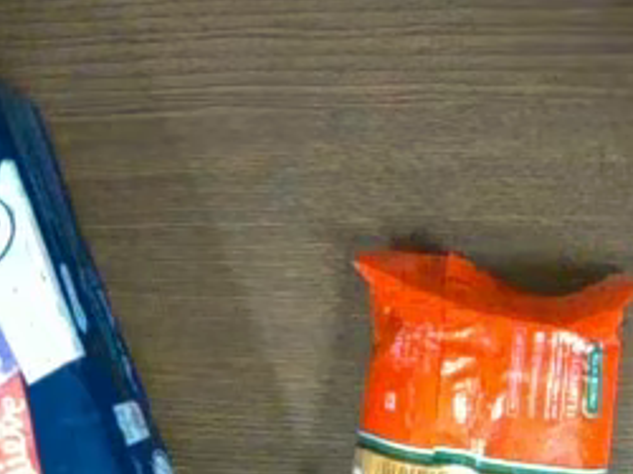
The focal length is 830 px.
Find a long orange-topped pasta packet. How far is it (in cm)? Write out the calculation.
Position in the image: (492, 391)
Endpoints: (358, 455), (606, 471)
Size in the image = √((606 − 358)² + (471 − 455)²) = 249 px
Physical size ≈ 8.1 cm
Depth = focal length × physical size ÷ size in the image = 830 × 8.1 ÷ 249 = 27.0 cm
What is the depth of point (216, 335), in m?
0.32
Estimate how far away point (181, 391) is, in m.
0.32
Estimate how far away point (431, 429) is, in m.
0.27
